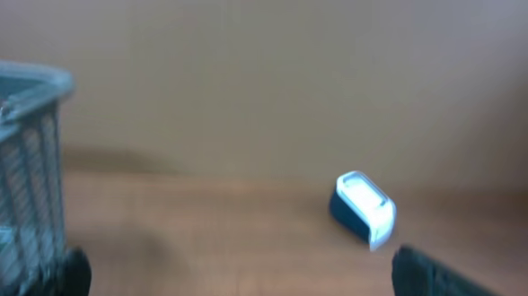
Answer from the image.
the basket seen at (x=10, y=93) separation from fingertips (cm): 41.6
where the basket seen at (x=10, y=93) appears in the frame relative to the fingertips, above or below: above
